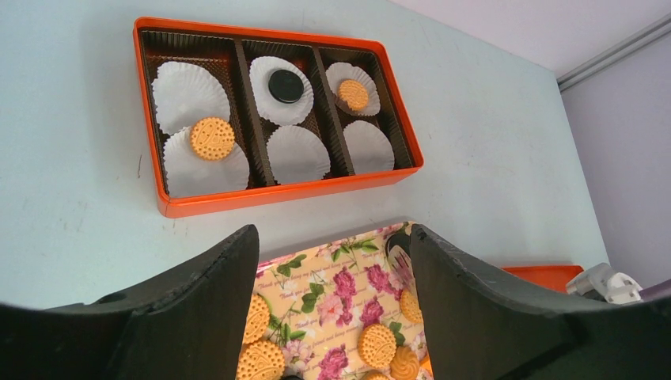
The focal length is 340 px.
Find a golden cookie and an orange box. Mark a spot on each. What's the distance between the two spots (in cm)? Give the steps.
Golden cookie: pixel (213, 134), depth ≈ 37.2 cm
Orange box: pixel (243, 43), depth ≈ 40.4 cm
Difference across the image ≈ 11.7 cm
Depth difference = 40.4 - 37.2 = 3.2 cm
Distance = √(difference across the image² + depth difference²) = √(11.7² + 3.2²) = 12.1 cm
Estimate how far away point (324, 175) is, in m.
0.43
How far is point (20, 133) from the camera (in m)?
0.31
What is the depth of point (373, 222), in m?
0.46
